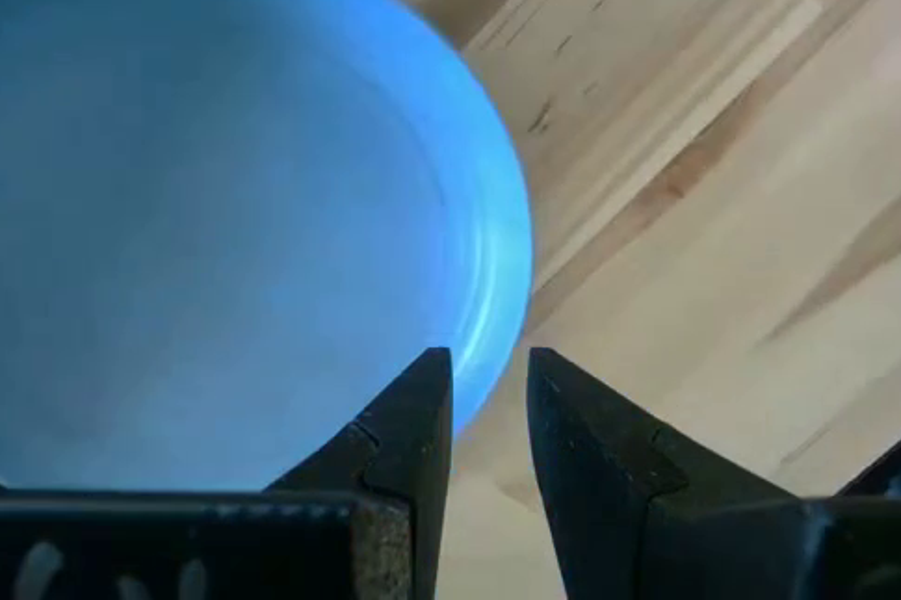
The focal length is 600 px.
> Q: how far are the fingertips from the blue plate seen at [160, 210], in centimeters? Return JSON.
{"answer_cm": 14.4}
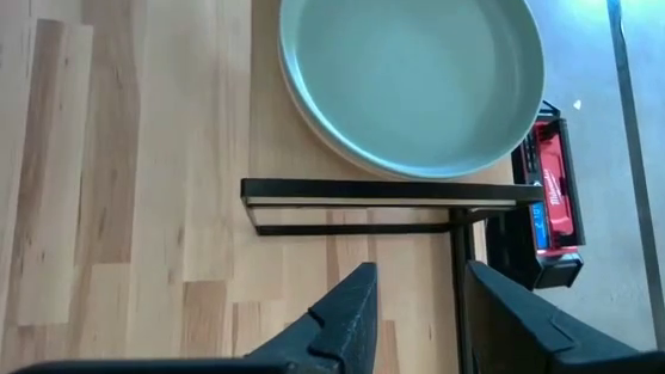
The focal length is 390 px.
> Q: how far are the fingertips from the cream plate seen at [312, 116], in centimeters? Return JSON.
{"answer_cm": 15.3}
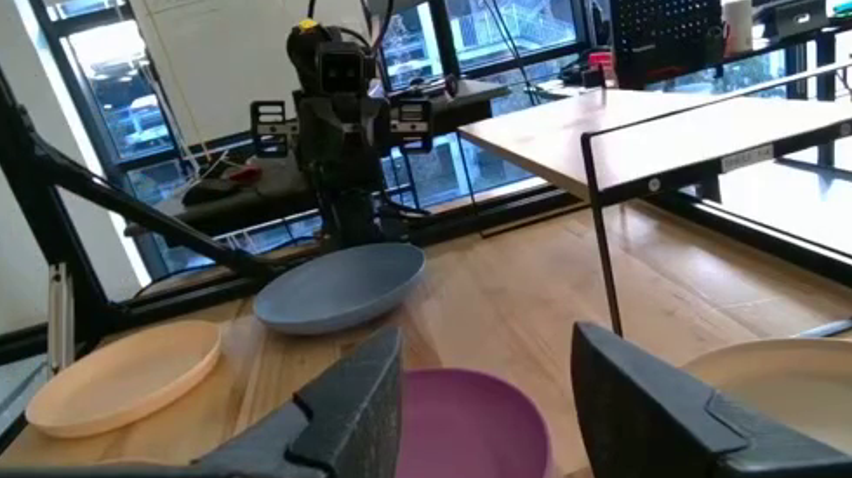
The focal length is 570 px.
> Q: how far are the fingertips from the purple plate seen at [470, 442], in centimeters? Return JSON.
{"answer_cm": 27.8}
